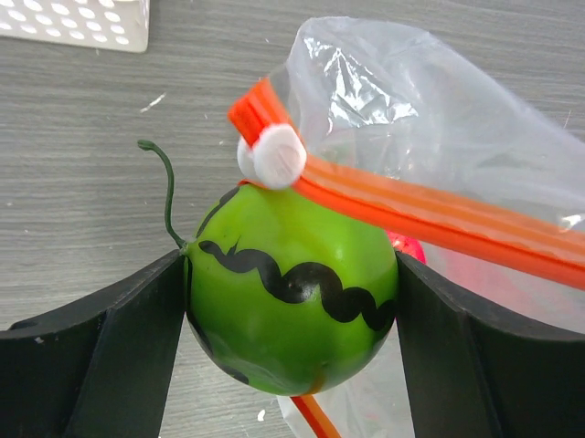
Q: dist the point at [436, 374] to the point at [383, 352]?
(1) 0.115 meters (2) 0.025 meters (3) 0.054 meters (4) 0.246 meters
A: (4) 0.246 meters
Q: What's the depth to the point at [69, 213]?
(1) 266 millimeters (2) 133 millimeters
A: (1) 266 millimeters
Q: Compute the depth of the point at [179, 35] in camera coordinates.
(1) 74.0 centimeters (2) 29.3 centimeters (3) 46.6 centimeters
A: (2) 29.3 centimeters
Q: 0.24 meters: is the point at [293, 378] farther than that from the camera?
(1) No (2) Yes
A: (1) No
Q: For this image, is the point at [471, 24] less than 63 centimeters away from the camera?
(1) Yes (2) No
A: (1) Yes
